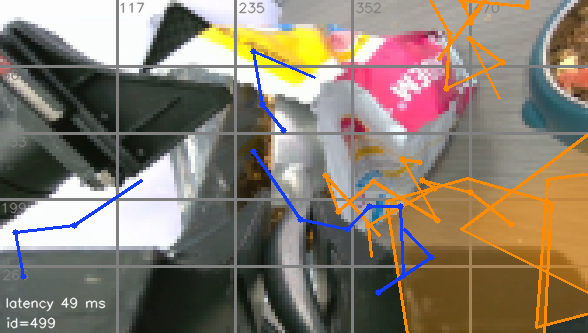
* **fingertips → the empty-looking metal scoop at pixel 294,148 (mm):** 29
